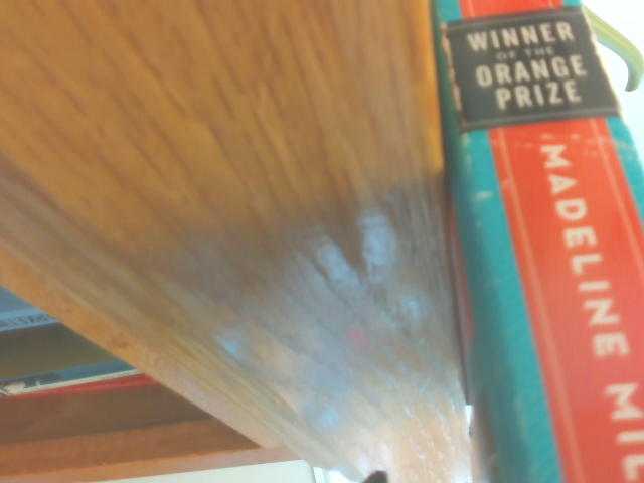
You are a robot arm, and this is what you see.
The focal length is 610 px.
Report the depth value at the spot at (286, 79).
7.1 cm
Is the spot at (426, 242) at a shallower depth than the spot at (69, 165)?
no
What distance is the spot at (356, 304) from the camera at?
13.1 cm
What's the 3D distance the spot at (197, 264) to the spot at (292, 317)?
3.1 cm
From the camera, how far is the spot at (197, 264)?
11.3 cm
I'm trying to figure out if the spot at (292, 317) or the spot at (50, 188) is closer to the camera. Which?
the spot at (50, 188)
